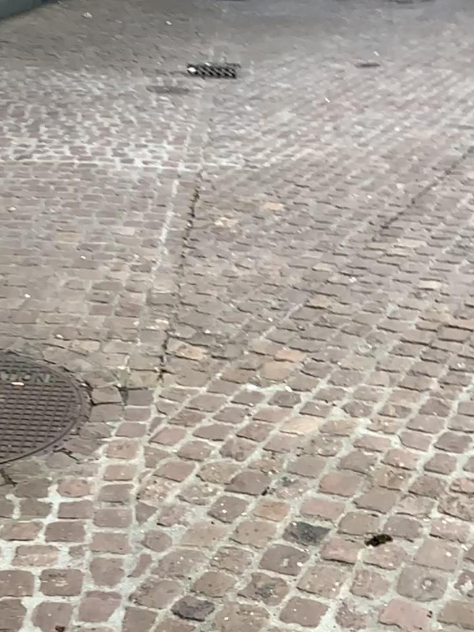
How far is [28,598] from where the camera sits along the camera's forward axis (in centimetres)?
235

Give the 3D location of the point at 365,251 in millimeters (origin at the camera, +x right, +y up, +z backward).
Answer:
(514, 260, -4359)

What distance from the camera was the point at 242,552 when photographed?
8.23ft

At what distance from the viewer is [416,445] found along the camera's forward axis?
292 cm

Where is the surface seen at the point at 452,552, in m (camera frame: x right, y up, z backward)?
(0.48, -0.53, -2.47)

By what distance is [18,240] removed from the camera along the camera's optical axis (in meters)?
4.47

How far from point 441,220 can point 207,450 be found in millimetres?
2112

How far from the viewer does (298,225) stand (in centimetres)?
466

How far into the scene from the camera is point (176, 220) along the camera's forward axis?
475cm

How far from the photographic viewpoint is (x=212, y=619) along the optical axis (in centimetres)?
229

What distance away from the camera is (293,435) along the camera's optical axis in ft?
9.87

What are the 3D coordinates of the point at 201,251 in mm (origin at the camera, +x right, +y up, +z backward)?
(-142, 263, -4404)

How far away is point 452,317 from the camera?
3.70 meters
